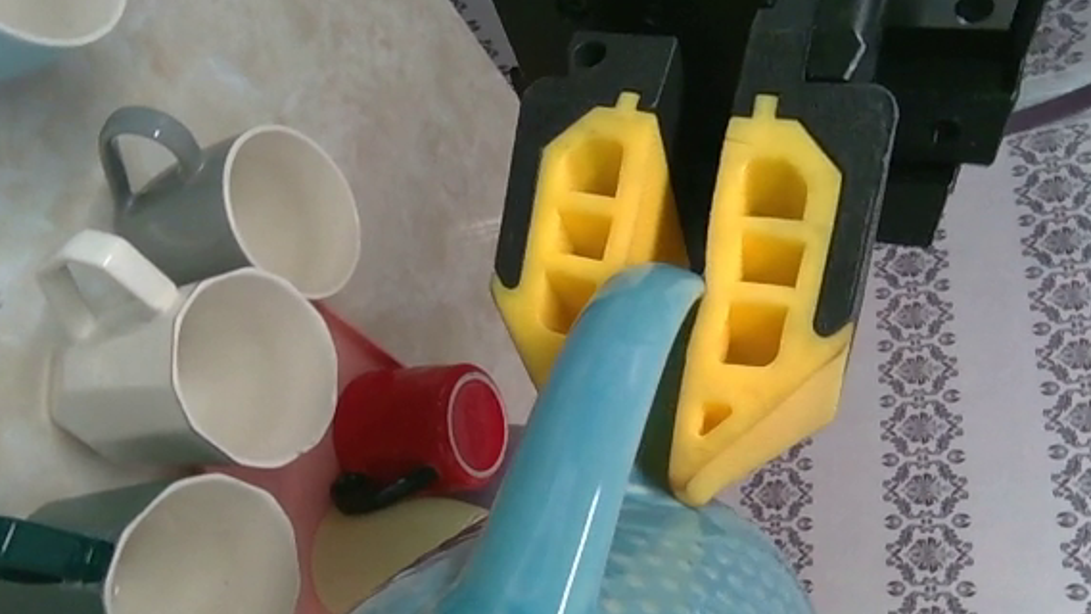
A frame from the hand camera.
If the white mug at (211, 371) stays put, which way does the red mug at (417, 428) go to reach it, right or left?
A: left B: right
A
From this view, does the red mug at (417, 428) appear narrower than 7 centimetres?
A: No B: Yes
A
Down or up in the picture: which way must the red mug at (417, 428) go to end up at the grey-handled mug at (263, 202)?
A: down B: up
B
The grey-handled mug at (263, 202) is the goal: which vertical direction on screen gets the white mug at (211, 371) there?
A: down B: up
B
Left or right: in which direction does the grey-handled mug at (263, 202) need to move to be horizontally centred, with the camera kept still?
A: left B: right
B
